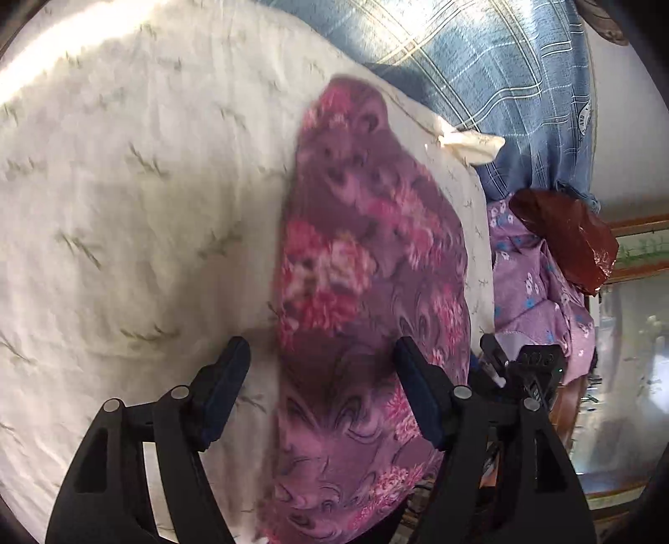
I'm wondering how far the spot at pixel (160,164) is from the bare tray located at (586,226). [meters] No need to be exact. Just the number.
Not in this picture.
